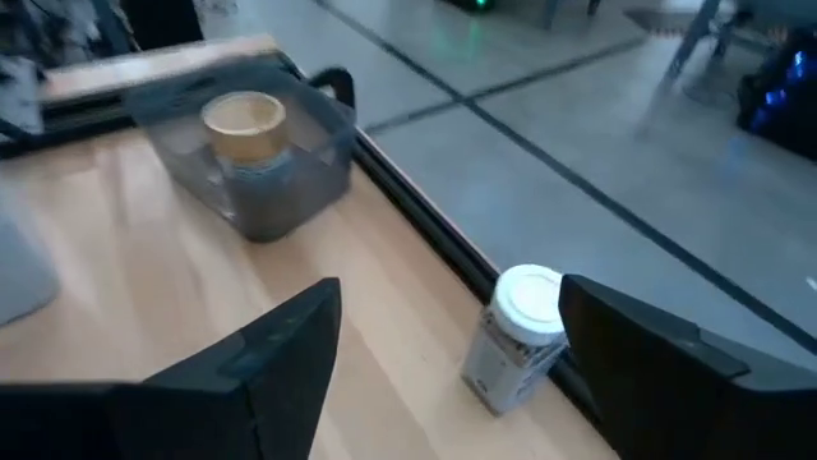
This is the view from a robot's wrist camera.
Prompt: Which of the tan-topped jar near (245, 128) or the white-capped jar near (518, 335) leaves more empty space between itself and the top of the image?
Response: the white-capped jar

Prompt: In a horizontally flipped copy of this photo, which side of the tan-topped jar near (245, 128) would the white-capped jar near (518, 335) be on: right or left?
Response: left

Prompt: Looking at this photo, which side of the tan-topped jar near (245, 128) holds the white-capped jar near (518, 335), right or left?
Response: right

